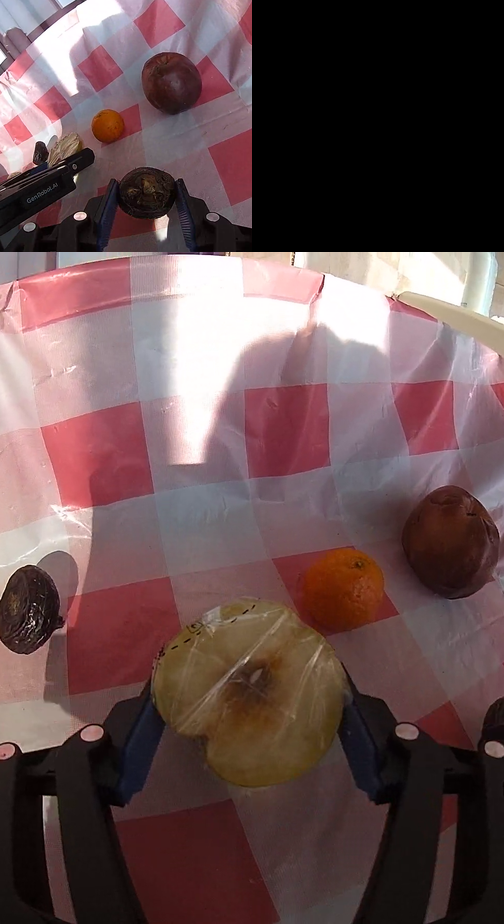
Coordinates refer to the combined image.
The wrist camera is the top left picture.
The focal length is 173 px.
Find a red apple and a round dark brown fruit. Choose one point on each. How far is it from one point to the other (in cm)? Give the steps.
Red apple: at (171, 86), depth ≈ 14.8 cm
Round dark brown fruit: at (147, 192), depth ≈ 10.3 cm
Offset in the image plane ≈ 8.3 cm
Depth offset = 14.8 - 10.3 = 4.5 cm
Total distance = √(offset in the image plane² + depth offset²) = √(8.3² + 4.5²) = 9.4 cm
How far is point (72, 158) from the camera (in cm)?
15.4
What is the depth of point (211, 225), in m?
0.07
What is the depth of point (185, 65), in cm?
14.6
